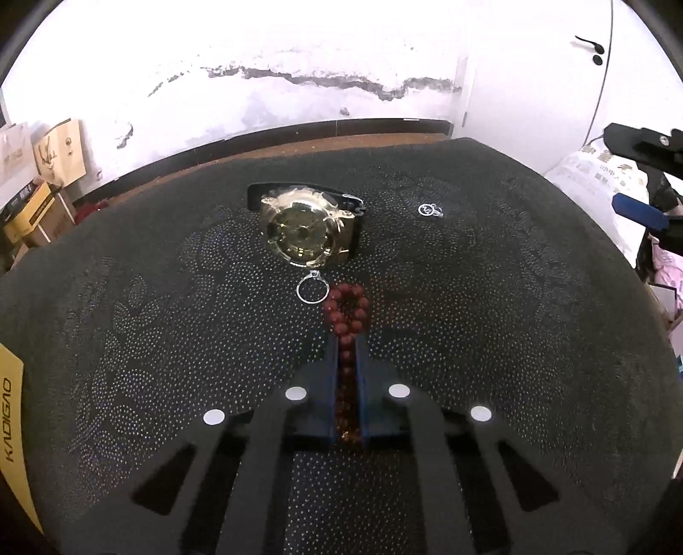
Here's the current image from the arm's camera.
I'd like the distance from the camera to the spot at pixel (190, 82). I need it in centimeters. around 83.4 centimeters
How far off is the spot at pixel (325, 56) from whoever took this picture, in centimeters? around 97.6 centimeters
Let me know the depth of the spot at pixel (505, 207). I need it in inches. around 8.6 inches
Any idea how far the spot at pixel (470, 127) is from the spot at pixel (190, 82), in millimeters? around 1598 millimeters
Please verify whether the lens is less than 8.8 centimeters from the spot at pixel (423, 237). no
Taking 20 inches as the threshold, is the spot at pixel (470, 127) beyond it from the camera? yes
